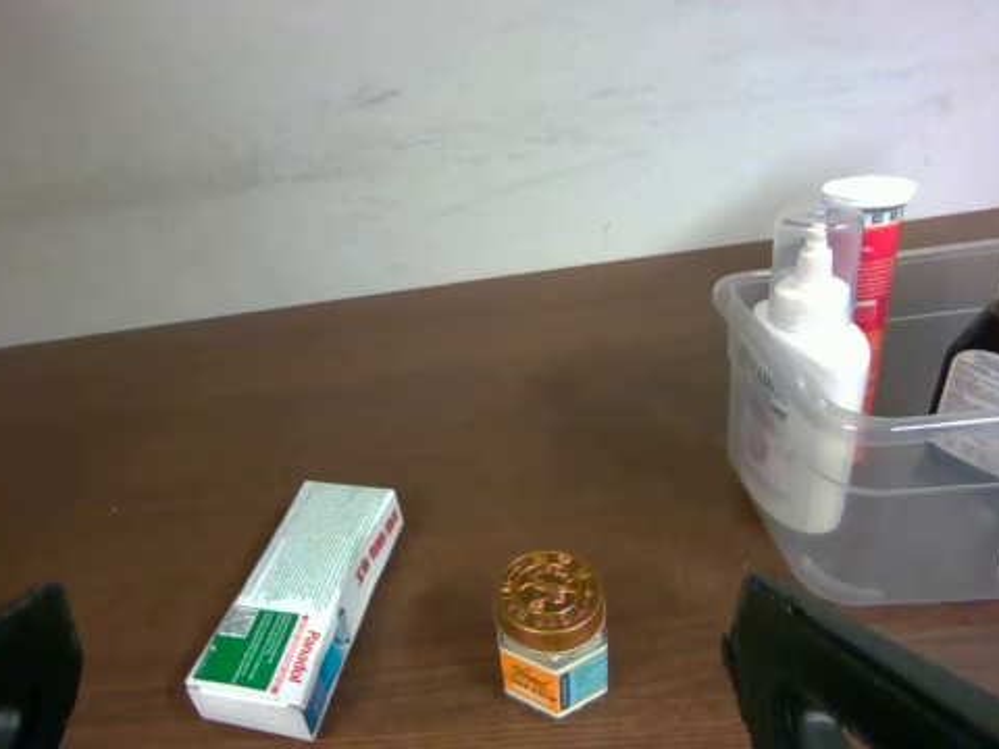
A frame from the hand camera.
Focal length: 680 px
Operator: how far left or right do the fingers have to go to be in line with the round gold embossed lid
a: left 50 mm
b: right 50 mm
Robot: b
Operator: The container @ (952, 533) within 100 mm of the fingers' ends?
a: Yes
b: No
Robot: b
Operator: Tell me how much farther the gripper must advance to line up with the round gold embossed lid.
a: 113 mm
b: 210 mm
Robot: a
Operator: What is the separation between the fingertips and the box @ (263, 679)?
a: 313 mm
b: 192 mm
Robot: b
